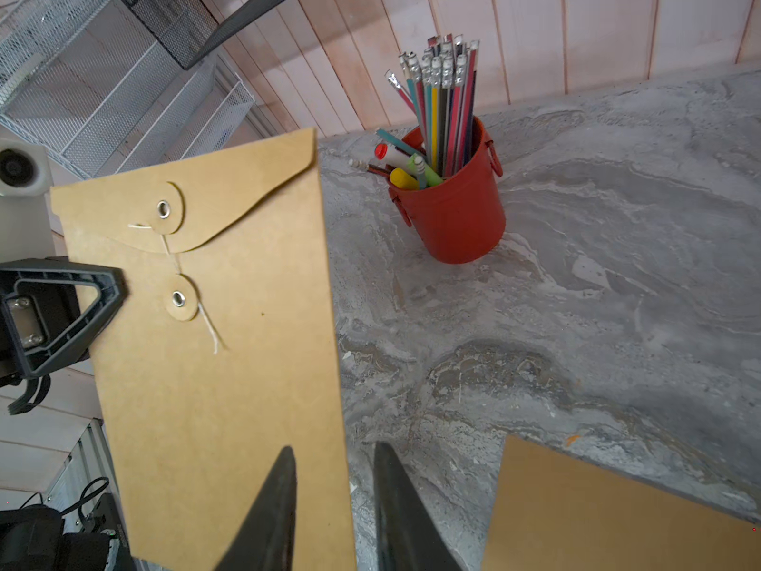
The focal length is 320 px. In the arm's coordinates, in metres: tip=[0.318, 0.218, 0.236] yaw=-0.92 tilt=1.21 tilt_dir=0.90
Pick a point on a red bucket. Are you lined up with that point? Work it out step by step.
Red bucket: at (456, 217)
Spot straight below the gripper: (501, 520)
Gap right in the image: about 0.039 m (measured in the arm's xy plane; from this camera angle, the point appears left of the landing spot)
Gap up in the image: about 0.222 m
Image right, in the arm's axes = (cos(yaw), sin(yaw)) = (cos(-0.92), sin(-0.92)) = (0.606, -0.796)
Image up, in the arm's axes = (-sin(yaw), cos(yaw)) = (0.796, 0.606)
Move = gap right * image right + gap up * image up = 0.039 * (0.606, -0.796) + 0.222 * (0.796, 0.606) = (0.200, 0.103) m
Goal = tip + move = (0.318, 0.218) + (0.200, 0.103) = (0.518, 0.321) m
Distance to move = sqrt(0.200^2 + 0.103^2) = 0.225 m
Lined up (within 0.02 m)? 0.225 >= 0.02, so no
